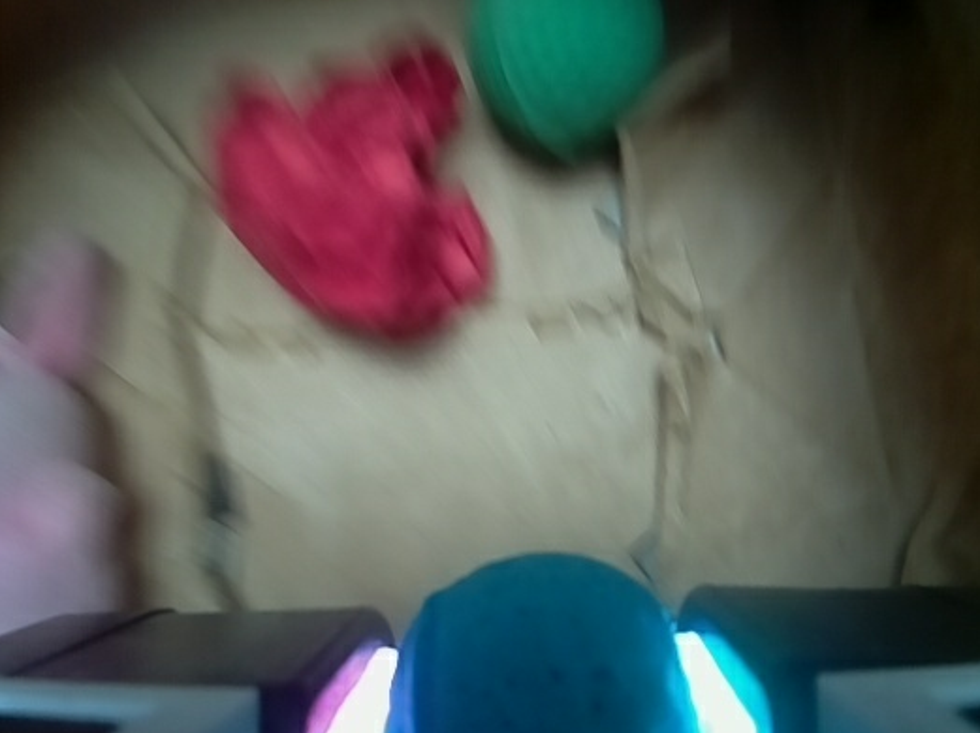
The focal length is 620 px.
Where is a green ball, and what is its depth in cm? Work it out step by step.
Position in the image: (567, 53)
Opposite edges: (471, 65), (659, 65)
Size in pixels = 659 − 471 = 188 px
Real size ≈ 3.9 cm
Depth = focal length × real size / size in pixels = 620 × 3.9 / 188 = 12.9 cm
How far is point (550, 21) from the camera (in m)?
0.11
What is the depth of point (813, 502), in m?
0.15
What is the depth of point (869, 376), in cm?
14.8
